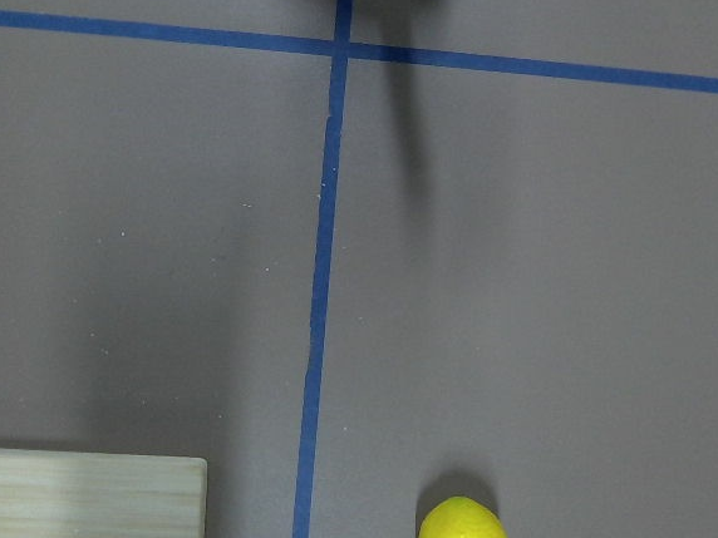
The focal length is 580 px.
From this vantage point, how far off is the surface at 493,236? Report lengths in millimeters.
Approx. 373 mm.

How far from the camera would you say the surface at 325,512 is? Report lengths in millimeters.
Approx. 359 mm.

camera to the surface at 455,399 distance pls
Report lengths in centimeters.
Approx. 36.7 cm.

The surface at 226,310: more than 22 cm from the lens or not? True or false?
True.

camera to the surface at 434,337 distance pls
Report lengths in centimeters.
Approx. 36.8 cm.

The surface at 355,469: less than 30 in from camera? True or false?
True.

